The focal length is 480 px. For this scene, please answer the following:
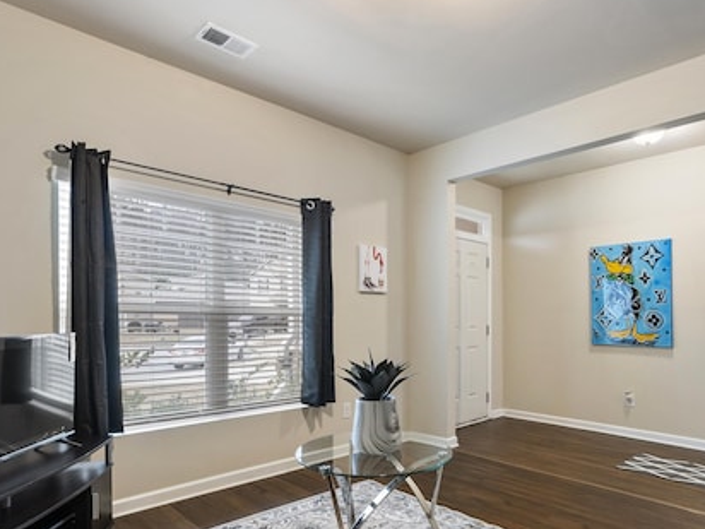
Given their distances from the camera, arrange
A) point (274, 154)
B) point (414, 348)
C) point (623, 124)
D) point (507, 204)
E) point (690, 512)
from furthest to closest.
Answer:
point (507, 204) > point (414, 348) > point (274, 154) > point (623, 124) > point (690, 512)

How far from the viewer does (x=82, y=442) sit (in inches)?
101

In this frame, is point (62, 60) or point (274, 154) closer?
point (62, 60)

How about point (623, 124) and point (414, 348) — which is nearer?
point (623, 124)

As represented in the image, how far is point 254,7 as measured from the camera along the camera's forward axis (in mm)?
2635

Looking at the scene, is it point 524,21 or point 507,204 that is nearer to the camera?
point 524,21

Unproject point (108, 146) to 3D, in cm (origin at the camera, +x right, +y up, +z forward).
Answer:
(-138, 67, 307)

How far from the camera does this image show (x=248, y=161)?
3.63m

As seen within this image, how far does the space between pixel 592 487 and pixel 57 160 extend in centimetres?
381

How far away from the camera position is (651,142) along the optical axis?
12.9 ft

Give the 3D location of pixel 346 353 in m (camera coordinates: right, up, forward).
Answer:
(-0.03, -0.76, 4.04)

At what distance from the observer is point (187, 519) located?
2.79m

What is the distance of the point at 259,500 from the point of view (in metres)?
3.03

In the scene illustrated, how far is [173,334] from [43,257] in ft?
2.68

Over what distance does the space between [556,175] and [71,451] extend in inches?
190

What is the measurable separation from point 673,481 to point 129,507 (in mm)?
3544

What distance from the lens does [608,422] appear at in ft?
14.5

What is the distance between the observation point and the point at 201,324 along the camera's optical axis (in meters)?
3.37

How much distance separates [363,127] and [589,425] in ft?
12.0

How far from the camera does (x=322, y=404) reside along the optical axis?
3.69 m

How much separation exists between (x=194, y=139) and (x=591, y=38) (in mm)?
2518

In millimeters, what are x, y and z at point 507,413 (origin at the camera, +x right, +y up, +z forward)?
(1847, -1770, 5383)

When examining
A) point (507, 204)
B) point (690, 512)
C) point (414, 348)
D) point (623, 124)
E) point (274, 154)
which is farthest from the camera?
point (507, 204)
